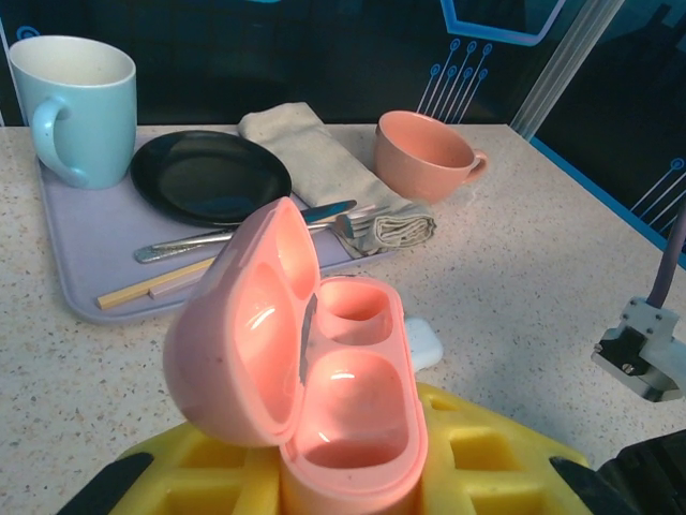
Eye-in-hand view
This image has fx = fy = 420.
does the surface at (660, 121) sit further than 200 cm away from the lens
No.
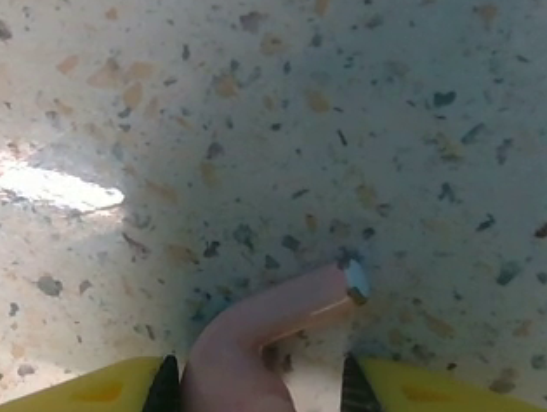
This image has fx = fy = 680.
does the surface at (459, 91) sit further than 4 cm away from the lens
Yes.
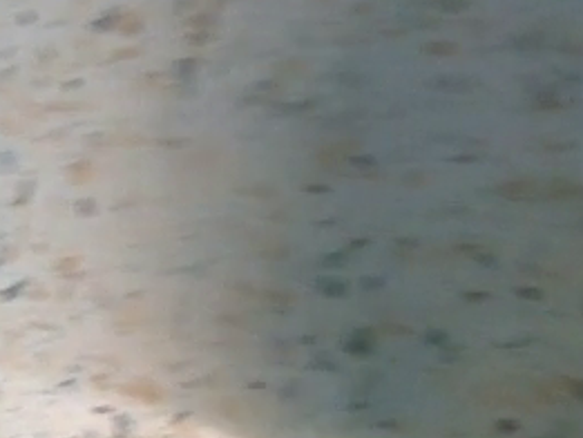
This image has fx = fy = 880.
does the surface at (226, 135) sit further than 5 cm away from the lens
Yes.
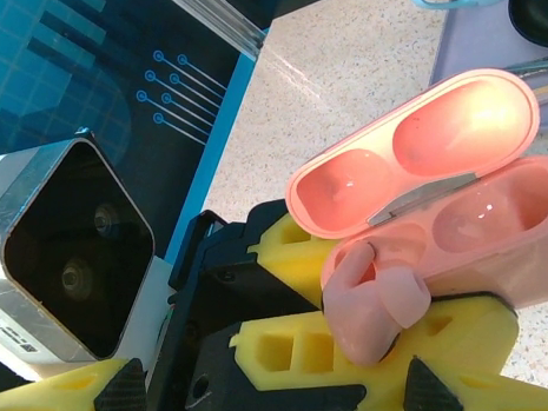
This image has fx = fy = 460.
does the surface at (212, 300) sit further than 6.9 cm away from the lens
Yes.
